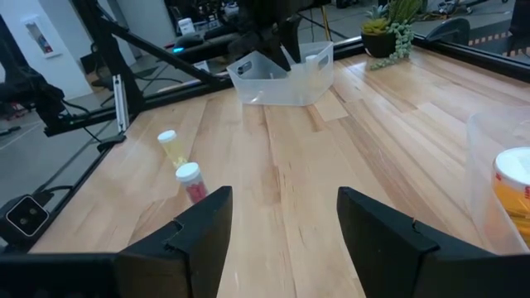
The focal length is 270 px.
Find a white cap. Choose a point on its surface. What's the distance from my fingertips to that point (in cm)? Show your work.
Where the fingertips would meet: at (289, 196), depth ≈ 10.9 cm
White cap: at (188, 170), depth ≈ 29.3 cm
Ahead = object depth - fingertip depth = 29.3 - 10.9 = 18.4 cm
Right of the fingertips ≈ -9.2 cm
Down from the fingertips ≈ 0.4 cm
Straight-line distance = √(ahead² + right² + down²) = √(18.4² + (-9.2)² + 0.4²) = 20.6 cm
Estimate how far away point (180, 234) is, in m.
0.065
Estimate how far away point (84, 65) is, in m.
5.044
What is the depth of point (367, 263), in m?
0.083
